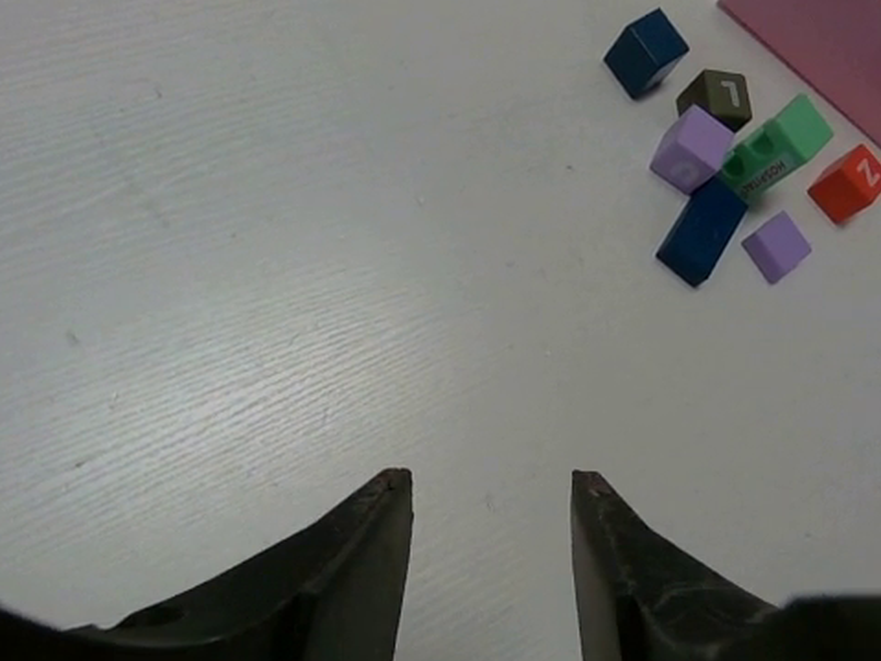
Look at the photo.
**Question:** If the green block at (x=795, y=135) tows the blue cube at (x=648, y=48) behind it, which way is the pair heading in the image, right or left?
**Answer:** right

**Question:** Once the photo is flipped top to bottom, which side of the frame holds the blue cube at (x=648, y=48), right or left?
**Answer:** right

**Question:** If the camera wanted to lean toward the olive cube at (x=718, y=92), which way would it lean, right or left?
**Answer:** right

